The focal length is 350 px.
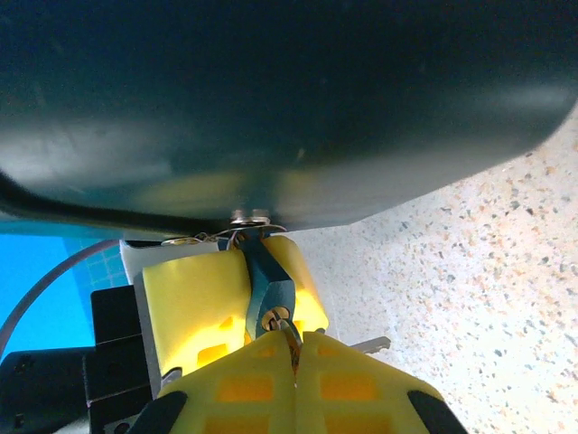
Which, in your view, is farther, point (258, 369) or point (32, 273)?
point (32, 273)

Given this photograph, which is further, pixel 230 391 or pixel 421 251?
pixel 421 251

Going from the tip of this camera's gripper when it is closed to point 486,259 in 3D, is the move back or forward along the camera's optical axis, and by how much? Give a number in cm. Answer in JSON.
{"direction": "forward", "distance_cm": 4.8}

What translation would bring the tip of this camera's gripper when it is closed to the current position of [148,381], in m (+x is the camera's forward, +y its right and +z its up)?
(0.052, -0.060, -0.032)

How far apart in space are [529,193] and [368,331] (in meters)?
0.229

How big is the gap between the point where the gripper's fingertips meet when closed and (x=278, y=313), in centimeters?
1.1

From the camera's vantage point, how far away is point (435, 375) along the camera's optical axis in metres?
0.217

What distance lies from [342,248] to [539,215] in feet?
0.672

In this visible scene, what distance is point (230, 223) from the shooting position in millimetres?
102

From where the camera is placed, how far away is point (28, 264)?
719 millimetres

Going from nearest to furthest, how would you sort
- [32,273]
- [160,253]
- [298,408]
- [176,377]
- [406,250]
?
[298,408] → [176,377] → [160,253] → [406,250] → [32,273]

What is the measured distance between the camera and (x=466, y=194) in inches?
5.50

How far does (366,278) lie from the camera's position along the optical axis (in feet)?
0.916

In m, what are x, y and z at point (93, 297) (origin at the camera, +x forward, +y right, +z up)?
(0.150, -0.084, -0.033)

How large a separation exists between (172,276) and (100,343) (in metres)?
0.068

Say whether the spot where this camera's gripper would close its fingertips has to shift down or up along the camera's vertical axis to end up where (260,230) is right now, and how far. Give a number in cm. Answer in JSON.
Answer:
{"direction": "up", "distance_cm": 3.2}

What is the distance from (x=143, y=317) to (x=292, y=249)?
0.197 feet

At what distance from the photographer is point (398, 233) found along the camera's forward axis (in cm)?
20.4

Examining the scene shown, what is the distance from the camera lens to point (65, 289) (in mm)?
722

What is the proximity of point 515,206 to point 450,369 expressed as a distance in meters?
0.120

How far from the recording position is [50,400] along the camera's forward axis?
0.605ft

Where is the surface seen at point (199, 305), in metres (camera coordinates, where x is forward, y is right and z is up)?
(0.098, -0.025, -0.023)

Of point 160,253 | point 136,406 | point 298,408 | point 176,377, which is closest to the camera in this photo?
point 298,408

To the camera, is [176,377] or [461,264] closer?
[176,377]

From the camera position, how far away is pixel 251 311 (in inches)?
3.74

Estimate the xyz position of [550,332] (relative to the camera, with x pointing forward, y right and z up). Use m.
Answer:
(0.122, 0.091, -0.039)

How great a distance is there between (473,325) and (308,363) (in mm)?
123
